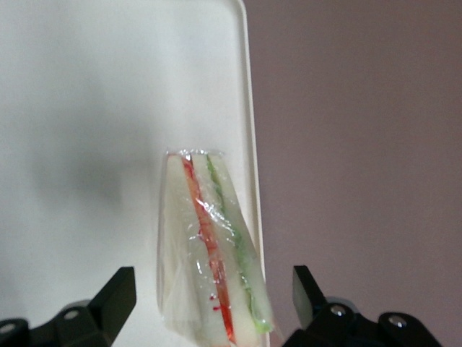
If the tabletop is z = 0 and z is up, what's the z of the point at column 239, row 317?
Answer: 2.6 inches
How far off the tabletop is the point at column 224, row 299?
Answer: 2.5 inches
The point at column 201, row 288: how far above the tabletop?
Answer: 2.3 inches
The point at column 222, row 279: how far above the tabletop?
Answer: 2.3 inches
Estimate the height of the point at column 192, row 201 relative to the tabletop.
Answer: 1.2 inches
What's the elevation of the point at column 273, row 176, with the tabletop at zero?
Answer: 0.0 inches
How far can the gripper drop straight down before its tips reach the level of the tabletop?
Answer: 3.7 inches
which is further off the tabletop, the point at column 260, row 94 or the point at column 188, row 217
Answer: The point at column 188, row 217
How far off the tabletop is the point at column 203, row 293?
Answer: 2.3 inches
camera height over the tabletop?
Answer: 9.7 inches
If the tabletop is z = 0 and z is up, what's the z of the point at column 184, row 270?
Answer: 1.8 inches
